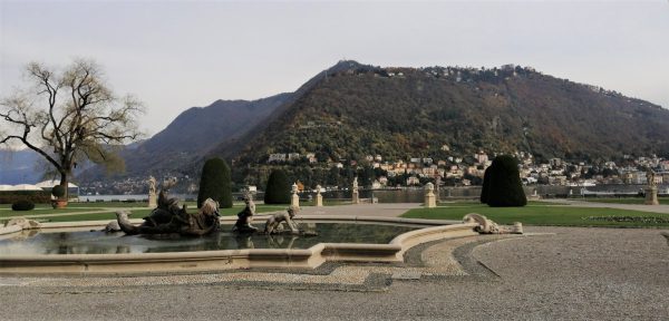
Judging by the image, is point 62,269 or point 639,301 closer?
point 639,301

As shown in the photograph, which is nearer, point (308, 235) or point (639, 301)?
point (639, 301)

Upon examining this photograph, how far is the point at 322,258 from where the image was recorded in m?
11.4

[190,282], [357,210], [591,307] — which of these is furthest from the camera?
[357,210]

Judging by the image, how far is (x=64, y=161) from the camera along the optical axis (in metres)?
44.1

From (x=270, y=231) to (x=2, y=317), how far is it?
26.4 feet

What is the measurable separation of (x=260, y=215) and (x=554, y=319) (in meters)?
17.3

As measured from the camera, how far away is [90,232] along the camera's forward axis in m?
17.0

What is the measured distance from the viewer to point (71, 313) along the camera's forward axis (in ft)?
23.2

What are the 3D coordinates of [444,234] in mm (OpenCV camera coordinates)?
(3197, 2159, 15812)

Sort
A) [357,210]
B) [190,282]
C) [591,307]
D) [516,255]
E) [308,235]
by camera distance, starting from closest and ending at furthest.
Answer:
1. [591,307]
2. [190,282]
3. [516,255]
4. [308,235]
5. [357,210]

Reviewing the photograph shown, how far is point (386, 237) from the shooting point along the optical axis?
14562 millimetres

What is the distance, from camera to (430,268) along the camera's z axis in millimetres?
10477

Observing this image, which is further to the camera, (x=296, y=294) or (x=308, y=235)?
(x=308, y=235)

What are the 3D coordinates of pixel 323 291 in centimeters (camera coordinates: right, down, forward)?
(-16, 201, 835)

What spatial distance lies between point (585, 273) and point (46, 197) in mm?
47387

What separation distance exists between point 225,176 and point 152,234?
1798 centimetres

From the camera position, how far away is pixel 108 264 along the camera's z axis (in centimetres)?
1021

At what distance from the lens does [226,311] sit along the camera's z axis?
7.12 meters

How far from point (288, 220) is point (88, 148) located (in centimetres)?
3715

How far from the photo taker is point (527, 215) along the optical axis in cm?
2348

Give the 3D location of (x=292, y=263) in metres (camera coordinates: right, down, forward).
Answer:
(-0.80, 1.98, 10.45)

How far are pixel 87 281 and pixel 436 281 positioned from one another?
598 centimetres
